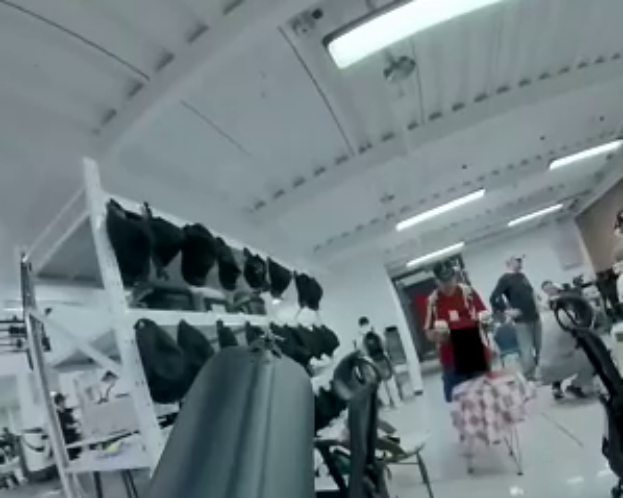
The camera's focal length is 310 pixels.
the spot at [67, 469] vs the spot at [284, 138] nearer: the spot at [67, 469]
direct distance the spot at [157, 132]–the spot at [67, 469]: 209 cm
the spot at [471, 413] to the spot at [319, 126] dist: 238 cm
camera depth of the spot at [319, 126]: 272 cm
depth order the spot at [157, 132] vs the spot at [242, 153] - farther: the spot at [242, 153]
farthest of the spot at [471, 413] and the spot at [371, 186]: the spot at [371, 186]
